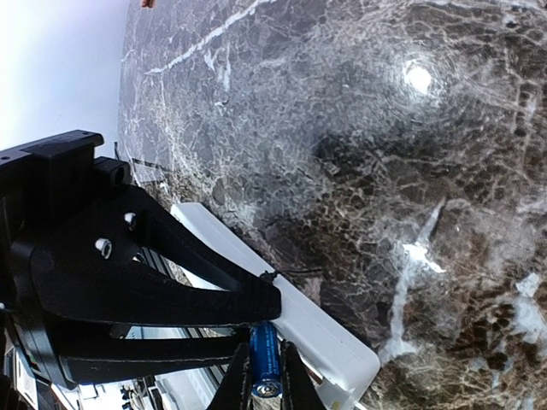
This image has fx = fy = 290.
Operator: Vertically, in the tool's frame, how far is it from the tool tip's line to the blue battery? [centimeters] Format: JSON Count down as positive.
Robot: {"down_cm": -0.5}
Operator: I'd like the distance from the camera to the blue battery. [centimeters] Format: JSON
Robot: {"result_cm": 9.0}
